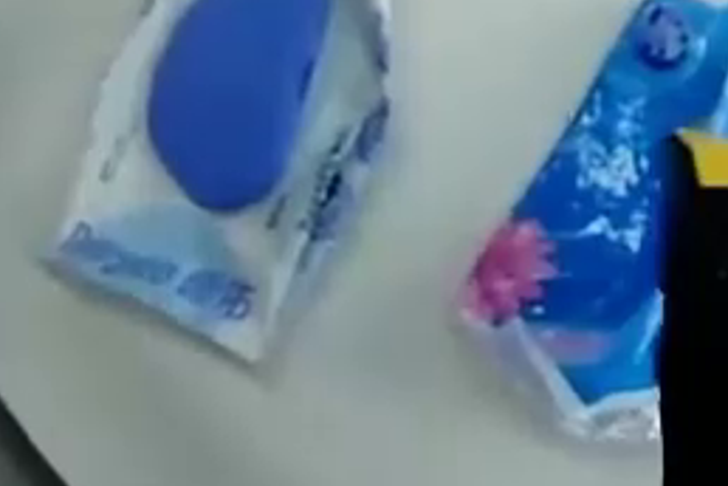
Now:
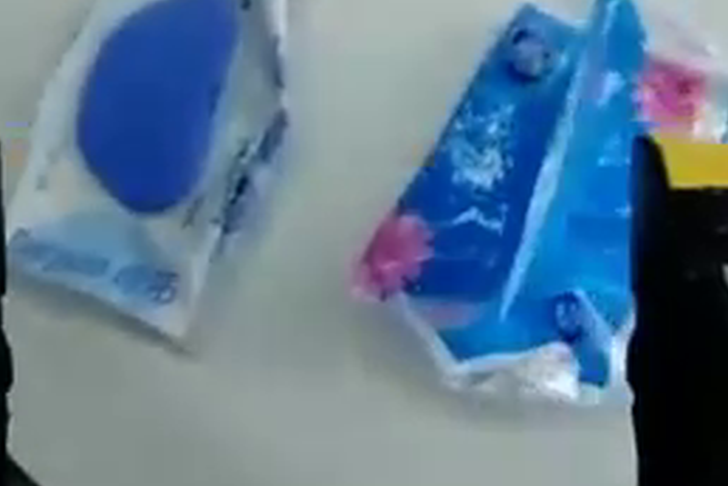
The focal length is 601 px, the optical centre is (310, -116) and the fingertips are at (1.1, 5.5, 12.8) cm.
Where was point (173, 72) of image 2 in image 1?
[257, 51]
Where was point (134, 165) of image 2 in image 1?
[209, 156]
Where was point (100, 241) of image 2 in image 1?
[167, 243]
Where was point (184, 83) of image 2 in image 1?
[269, 64]
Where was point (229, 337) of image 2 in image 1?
[315, 361]
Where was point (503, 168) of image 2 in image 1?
[637, 170]
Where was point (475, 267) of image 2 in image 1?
[603, 287]
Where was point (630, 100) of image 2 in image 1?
out of view
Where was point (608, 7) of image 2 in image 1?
out of view
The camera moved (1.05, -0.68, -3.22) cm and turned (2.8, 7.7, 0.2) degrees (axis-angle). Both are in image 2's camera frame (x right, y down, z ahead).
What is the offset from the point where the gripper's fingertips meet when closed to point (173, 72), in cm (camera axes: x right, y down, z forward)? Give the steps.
Match in image 1: (257, 51)
Lens distortion: too large to triangulate
Depth ~ 25.5 cm
Right of the camera ~ -6.2 cm
Down from the camera ~ 8.4 cm
Offset = (right, down, depth) - fingertips = (-6.2, 8.4, 25.5) - (1.1, 5.5, 12.8) = (-7.3, 2.9, 12.7) cm
Would the fingertips close on that exact spot? no
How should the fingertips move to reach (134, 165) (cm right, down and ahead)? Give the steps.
Match in image 1: (209, 156)
Lens distortion: too large to triangulate
Depth ~ 22.5 cm
Right of the camera ~ -7.4 cm
Down from the camera ~ 11.8 cm
Offset = (right, down, depth) - fingertips = (-7.4, 11.8, 22.5) - (1.1, 5.5, 12.8) = (-8.5, 6.3, 9.7) cm
Would the fingertips close on that exact spot? no
